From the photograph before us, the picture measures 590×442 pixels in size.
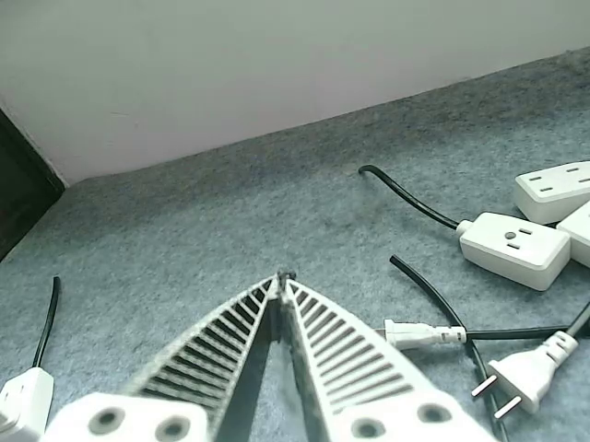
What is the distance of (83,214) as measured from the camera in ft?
1.649

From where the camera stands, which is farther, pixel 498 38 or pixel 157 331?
pixel 498 38

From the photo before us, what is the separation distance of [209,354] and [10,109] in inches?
22.21

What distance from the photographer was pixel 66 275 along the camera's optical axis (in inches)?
15.99

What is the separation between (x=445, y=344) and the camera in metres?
0.214

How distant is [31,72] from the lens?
0.479 m

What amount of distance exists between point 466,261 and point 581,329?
6.8 cm

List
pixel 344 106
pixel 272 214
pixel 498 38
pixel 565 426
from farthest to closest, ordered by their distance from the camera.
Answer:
1. pixel 344 106
2. pixel 498 38
3. pixel 272 214
4. pixel 565 426

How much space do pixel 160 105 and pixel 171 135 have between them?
0.128 ft

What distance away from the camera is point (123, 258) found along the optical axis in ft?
1.288

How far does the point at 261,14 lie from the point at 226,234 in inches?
8.55

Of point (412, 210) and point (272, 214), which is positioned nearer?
point (412, 210)

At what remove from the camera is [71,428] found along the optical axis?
0.067 m

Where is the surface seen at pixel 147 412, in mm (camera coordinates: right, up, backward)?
(-25, -33, -71)

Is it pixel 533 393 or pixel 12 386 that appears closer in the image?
pixel 533 393

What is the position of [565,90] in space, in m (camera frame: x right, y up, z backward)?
(0.220, 0.107, -0.339)

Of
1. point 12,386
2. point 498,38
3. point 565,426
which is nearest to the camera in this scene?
point 565,426

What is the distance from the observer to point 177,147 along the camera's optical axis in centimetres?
51.7

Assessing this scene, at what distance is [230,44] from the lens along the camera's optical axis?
1.396 feet

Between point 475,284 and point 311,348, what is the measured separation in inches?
6.54

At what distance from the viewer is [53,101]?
19.73 inches

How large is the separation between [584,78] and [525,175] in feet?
0.529

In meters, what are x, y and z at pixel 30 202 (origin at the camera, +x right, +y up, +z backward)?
(-0.353, 0.026, -0.558)
